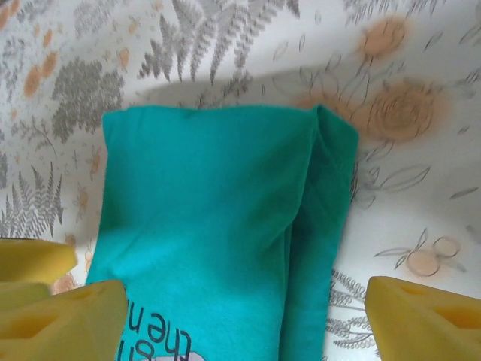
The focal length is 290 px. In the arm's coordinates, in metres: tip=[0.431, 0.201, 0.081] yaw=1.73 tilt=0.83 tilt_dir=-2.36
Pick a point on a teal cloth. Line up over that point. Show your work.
Teal cloth: at (226, 201)
Spot straight below the gripper: (304, 275)
Error right in the image: about -0.026 m
Error up in the image: about 0.034 m
Image right, in the arm's axes = (cos(yaw), sin(yaw)) = (cos(1.73), sin(1.73)) = (-0.159, 0.987)
Image up, in the arm's axes = (-sin(yaw), cos(yaw)) = (-0.987, -0.159)
Move = error right * image right + error up * image up = -0.026 * (-0.159, 0.987) + 0.034 * (-0.987, -0.159) = (-0.029, -0.031) m
Target = tip + move = (0.431, 0.201) + (-0.029, -0.031) = (0.402, 0.170) m
Length of the move = sqrt((-0.029)^2 + (-0.031)^2) = 0.042 m
Already lined up (within 0.02 m)? 0.042 >= 0.02, so no
